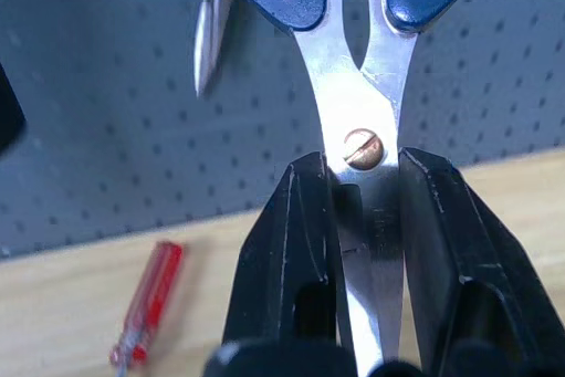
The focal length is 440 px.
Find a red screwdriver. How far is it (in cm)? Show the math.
Position in the image: (146, 303)
Opposite edges: (128, 309), (160, 322)
Span in the image = √((160 − 128)² + (322 − 309)²) = 35 px
Actual span ≈ 2.2 cm
Depth = focal length × actual span ÷ span in the image = 440 × 2.2 ÷ 35 = 27.7 cm
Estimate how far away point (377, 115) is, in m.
0.098
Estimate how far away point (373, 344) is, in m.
0.102
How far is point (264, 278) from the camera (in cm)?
6.5
